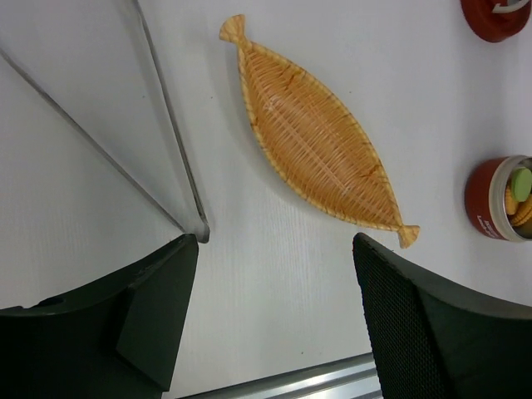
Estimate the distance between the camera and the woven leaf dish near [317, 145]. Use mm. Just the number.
363

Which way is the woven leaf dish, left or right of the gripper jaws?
right

